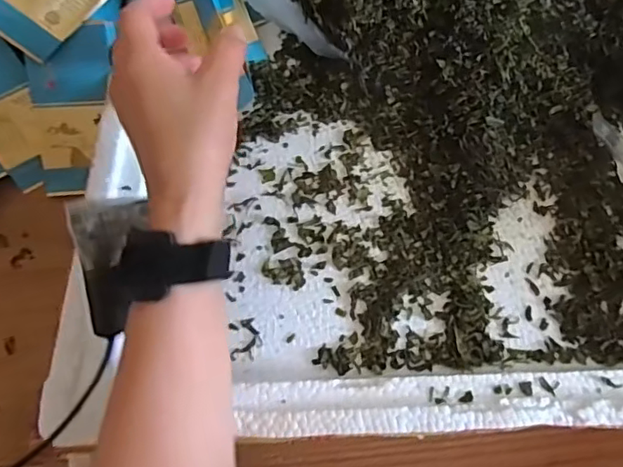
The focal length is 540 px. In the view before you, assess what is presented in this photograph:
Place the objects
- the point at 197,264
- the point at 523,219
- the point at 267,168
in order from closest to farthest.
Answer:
1. the point at 197,264
2. the point at 523,219
3. the point at 267,168

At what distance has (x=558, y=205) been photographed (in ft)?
1.245

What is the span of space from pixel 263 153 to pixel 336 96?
0.071 meters

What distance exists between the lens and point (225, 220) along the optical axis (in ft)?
1.374

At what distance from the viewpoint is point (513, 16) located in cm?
35.3

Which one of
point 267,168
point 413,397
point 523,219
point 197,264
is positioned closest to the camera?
point 197,264

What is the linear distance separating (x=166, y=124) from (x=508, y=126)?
0.241 m

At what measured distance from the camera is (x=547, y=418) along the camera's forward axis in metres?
0.328

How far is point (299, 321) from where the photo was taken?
394 millimetres

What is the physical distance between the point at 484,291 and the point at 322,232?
12.4 cm

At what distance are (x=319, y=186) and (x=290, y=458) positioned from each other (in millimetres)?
180

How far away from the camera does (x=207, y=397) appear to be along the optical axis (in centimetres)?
31.2

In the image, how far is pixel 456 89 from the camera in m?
0.381

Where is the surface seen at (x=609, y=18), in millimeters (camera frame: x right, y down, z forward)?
(219, -157, 349)

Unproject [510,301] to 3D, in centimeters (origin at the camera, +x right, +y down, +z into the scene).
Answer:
(14.0, 4.7, 37.3)

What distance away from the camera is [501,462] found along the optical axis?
373 millimetres

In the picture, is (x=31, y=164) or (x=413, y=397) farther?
(x=31, y=164)

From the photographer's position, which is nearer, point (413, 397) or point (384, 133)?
point (413, 397)

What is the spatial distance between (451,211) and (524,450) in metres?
0.165

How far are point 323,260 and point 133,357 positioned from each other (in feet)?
0.456

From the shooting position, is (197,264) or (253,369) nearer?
(197,264)

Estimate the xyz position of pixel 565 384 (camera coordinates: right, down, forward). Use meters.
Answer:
(0.161, 0.094, 0.338)

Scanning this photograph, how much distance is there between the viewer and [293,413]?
1.165 ft
